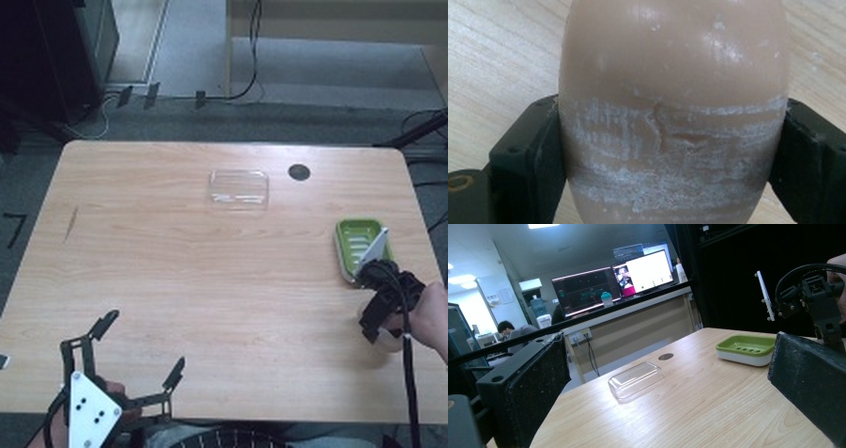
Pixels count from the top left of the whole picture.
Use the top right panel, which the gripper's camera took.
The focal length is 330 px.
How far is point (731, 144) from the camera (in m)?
0.075
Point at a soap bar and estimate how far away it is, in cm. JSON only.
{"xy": [671, 99], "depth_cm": 7.0}
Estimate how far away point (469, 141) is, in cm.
14.8
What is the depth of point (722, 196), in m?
0.081
